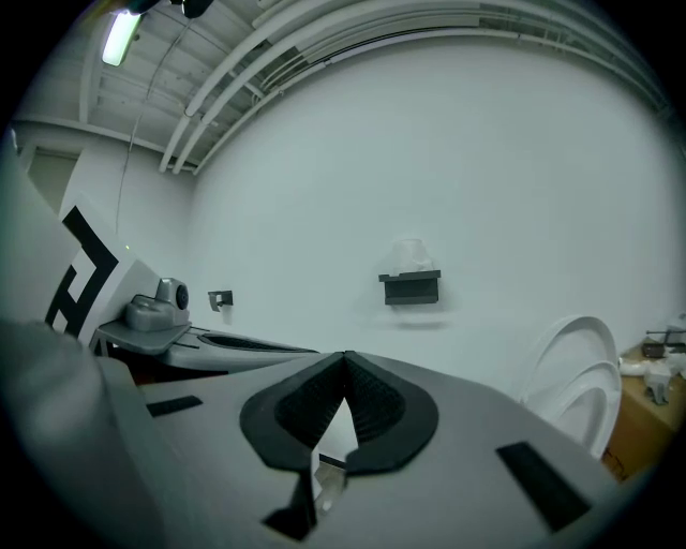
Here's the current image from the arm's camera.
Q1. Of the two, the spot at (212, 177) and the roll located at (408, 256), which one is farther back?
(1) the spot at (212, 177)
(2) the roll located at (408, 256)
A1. (1)

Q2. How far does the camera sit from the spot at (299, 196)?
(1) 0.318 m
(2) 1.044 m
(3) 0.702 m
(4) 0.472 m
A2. (3)

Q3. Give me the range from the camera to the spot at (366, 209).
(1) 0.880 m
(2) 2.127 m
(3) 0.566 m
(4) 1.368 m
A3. (3)

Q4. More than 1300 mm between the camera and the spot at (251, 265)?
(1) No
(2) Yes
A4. (1)

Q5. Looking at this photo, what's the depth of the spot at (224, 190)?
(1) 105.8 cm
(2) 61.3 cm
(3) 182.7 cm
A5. (1)

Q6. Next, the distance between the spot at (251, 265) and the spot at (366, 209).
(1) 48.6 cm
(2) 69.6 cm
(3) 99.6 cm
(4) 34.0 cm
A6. (2)

